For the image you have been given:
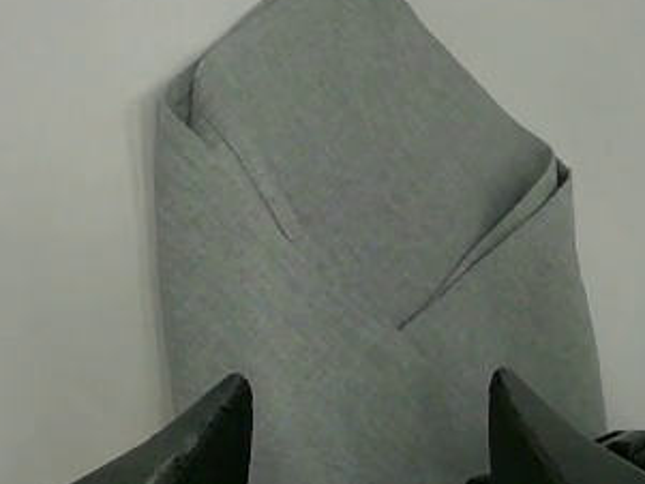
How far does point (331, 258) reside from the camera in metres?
0.405

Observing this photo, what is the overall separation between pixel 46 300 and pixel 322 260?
127 mm

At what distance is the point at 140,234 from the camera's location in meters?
0.368

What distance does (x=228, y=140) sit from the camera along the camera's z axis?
400 mm

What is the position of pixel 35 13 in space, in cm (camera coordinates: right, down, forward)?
(-12.6, -10.0, 38.1)

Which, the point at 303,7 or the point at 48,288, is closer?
the point at 48,288

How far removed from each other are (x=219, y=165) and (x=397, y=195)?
9.9 cm

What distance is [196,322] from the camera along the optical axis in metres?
0.360

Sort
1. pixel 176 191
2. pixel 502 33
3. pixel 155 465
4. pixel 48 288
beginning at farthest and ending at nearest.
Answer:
pixel 502 33 → pixel 176 191 → pixel 48 288 → pixel 155 465

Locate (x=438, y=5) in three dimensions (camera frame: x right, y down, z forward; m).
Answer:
(0.070, -0.141, 0.506)

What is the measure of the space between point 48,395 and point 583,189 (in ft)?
1.110

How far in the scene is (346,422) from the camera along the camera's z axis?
377 millimetres

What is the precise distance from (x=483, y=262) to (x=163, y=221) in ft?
0.564

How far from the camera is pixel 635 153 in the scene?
1.800 ft

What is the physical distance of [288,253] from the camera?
39.2 centimetres

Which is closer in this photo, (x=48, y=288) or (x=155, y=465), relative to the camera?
(x=155, y=465)

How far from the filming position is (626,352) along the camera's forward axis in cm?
48.3

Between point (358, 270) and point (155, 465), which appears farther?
point (358, 270)

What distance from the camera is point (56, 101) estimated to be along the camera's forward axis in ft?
1.218

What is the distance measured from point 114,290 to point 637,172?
13.98 inches

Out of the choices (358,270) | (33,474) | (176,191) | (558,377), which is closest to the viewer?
(33,474)

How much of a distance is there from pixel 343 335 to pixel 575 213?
191 mm

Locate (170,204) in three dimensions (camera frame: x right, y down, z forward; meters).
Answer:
(-0.066, -0.016, 0.375)
